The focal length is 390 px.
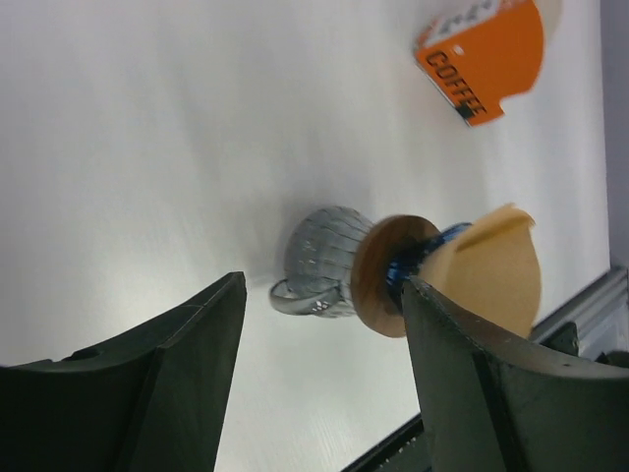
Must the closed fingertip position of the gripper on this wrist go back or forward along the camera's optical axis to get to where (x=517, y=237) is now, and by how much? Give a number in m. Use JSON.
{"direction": "forward", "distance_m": 0.092}

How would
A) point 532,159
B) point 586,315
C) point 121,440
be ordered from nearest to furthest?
1. point 121,440
2. point 532,159
3. point 586,315

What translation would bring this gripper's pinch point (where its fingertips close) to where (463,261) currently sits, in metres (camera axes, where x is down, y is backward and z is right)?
(-0.004, -0.088, 0.088)

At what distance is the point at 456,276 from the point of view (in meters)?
0.238

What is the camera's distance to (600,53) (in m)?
0.624

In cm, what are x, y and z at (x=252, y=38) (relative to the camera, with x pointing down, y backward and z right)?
(-17.0, -32.7, -5.8)

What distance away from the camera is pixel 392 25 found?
1.319 ft

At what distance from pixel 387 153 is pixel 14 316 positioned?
14.03 inches

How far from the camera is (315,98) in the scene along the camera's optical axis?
14.37 inches

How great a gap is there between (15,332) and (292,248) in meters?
0.219

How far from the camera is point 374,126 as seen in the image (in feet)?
1.330

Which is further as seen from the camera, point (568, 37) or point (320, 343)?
point (568, 37)

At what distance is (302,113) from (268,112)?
0.034 metres

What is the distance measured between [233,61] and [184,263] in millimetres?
174

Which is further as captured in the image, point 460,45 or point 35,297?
point 460,45

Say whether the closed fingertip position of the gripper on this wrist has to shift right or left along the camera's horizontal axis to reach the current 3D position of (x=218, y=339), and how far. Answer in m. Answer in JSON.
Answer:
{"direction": "left", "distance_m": 0.031}

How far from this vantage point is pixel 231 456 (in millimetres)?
361

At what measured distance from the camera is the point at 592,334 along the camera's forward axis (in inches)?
28.09

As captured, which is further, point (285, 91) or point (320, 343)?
point (320, 343)

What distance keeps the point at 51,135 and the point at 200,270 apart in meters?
0.145

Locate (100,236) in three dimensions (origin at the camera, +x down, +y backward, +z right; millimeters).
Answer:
(0, -285, -163)

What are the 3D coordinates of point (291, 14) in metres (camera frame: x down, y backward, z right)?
(-0.200, -0.343, -0.025)

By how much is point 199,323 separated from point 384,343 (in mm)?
381

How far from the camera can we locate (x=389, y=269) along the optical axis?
0.973ft

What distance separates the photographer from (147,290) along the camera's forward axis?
12.06 inches

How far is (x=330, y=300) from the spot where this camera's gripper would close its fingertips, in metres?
0.161

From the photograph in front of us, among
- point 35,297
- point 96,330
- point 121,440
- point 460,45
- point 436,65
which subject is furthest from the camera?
point 436,65
